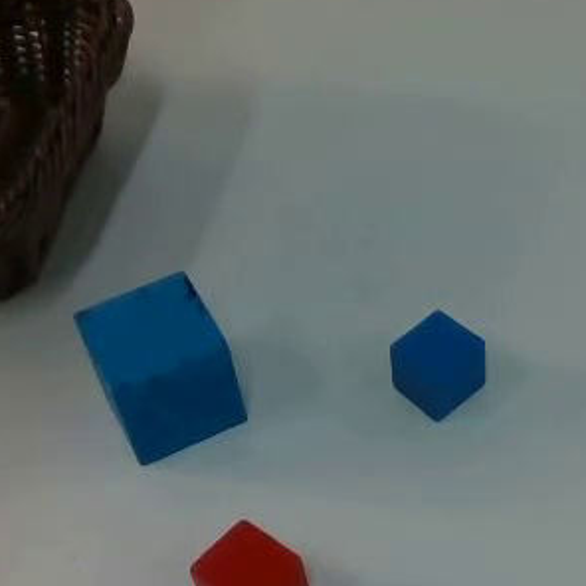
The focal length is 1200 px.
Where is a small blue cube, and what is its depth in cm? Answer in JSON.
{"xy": [436, 357], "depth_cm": 49.4}
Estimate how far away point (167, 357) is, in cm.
47.1
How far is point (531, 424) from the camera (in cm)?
50.4
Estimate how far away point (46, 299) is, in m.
0.57
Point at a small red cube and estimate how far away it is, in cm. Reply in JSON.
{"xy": [248, 579], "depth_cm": 43.1}
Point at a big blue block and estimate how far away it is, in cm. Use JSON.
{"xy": [155, 343], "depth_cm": 47.6}
